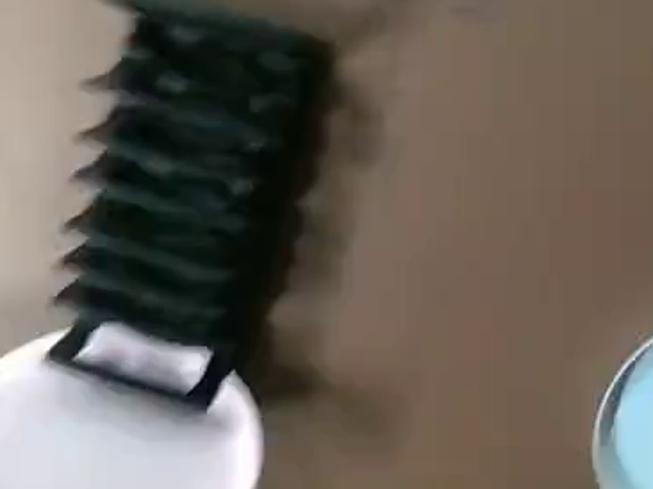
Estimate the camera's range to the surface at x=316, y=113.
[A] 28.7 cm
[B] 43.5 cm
[B]
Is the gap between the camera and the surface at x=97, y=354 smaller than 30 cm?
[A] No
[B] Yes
[A]
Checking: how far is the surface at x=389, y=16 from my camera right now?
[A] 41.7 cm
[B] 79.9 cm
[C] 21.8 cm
[A]
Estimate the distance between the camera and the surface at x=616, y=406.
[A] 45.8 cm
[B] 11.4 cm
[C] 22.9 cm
[A]
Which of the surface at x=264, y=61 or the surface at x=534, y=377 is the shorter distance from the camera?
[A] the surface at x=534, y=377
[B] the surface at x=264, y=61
[B]
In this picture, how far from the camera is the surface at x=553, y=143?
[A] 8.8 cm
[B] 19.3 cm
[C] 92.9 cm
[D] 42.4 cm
[D]
